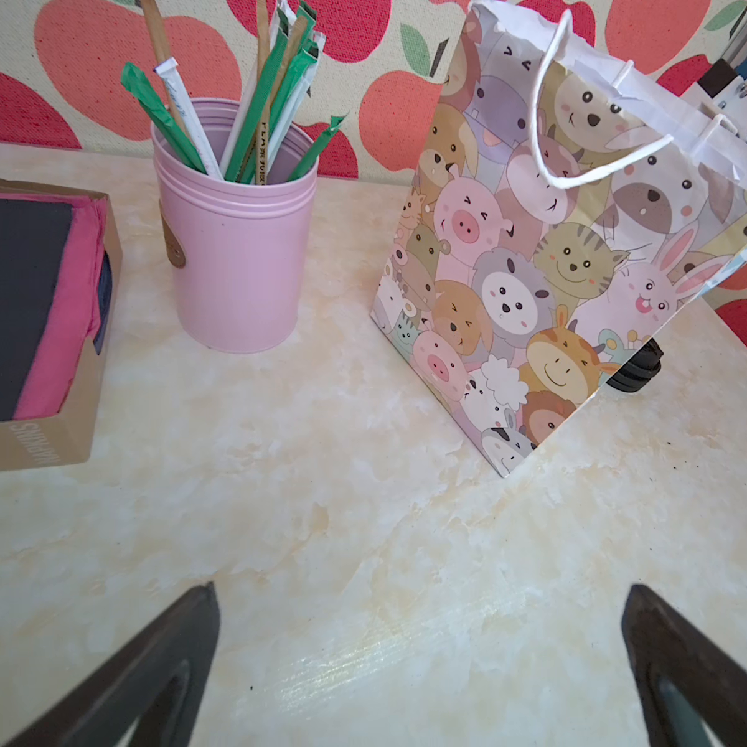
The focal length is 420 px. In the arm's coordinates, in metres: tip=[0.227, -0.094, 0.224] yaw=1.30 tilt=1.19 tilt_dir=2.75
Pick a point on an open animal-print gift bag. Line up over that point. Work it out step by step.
Open animal-print gift bag: pixel (541, 291)
Going straight down, the gripper lands at: (310, 695)
Gap right in the image ≈ 0.111 m
Gap up in the image ≈ 0.202 m
Image right, in the arm's axes = (cos(yaw), sin(yaw)) = (cos(1.30), sin(1.30)) = (0.267, 0.964)
Image up, in the arm's axes = (-sin(yaw), cos(yaw)) = (-0.964, 0.267)
Move = gap right × image right + gap up × image up = 0.111 × (0.267, 0.964) + 0.202 × (-0.964, 0.267) = (-0.165, 0.161) m
Goal = tip + move = (0.227, -0.094) + (-0.165, 0.161) = (0.062, 0.067) m
Length of the move = √((-0.165)² + 0.161²) = 0.231 m
Lined up before moving (within 0.02 m)? 0.231 ≥ 0.02, so no
